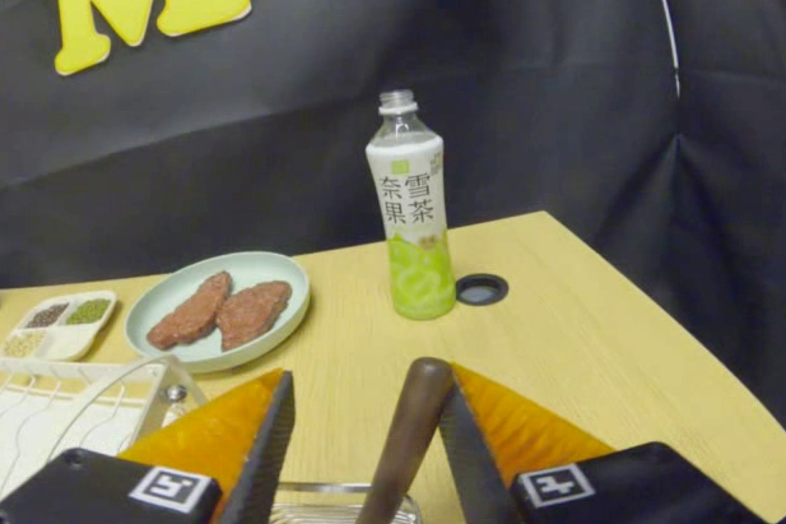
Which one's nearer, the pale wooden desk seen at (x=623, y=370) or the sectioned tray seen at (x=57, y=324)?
pale wooden desk
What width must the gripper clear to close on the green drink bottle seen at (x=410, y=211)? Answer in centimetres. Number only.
4.9
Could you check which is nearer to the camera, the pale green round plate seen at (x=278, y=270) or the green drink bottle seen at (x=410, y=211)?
green drink bottle
